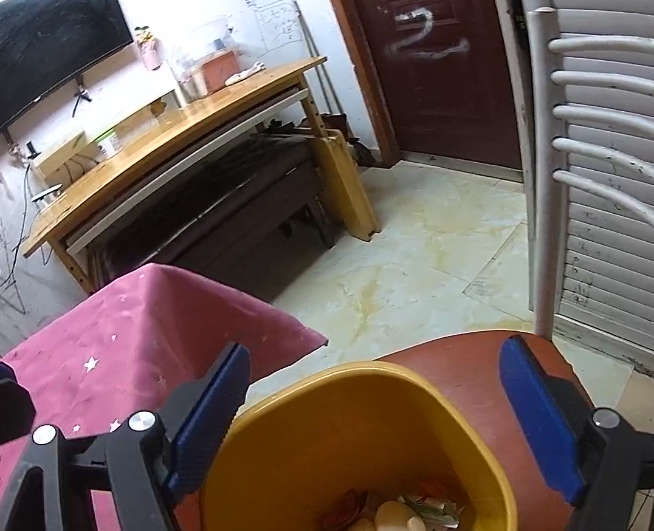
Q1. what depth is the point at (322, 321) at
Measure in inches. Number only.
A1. 49.8

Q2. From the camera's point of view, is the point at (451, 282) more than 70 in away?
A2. no

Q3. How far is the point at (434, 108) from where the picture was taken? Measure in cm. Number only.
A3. 155.0

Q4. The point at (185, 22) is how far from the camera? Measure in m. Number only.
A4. 1.354

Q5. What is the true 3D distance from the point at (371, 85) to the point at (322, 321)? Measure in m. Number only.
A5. 1.195

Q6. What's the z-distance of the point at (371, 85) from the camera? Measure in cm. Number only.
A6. 170.8

